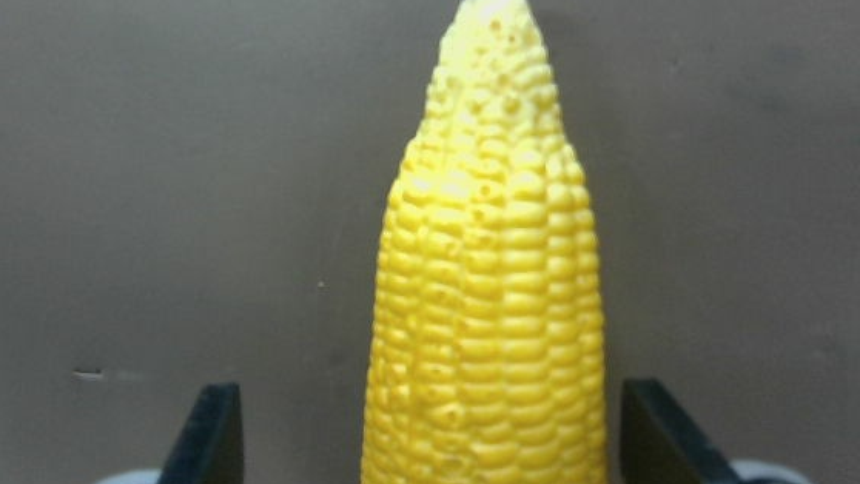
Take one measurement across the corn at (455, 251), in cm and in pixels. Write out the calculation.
Real size ≈ 4.0 cm
Edge pixels: (379, 251), (595, 251)
Apparent size = 595 − 379 = 216 px
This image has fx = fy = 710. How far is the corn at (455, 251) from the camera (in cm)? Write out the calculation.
Distance from the camera = focal length × real size / apparent size = 710 × 4.0 / 216 = 13.1 cm
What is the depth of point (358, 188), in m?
0.167
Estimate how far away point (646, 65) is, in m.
0.145
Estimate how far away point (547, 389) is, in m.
0.123
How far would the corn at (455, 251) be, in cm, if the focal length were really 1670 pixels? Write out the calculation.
Distance from the camera = focal length × real size / apparent size = 1670 × 4.0 / 216 = 30.9 cm
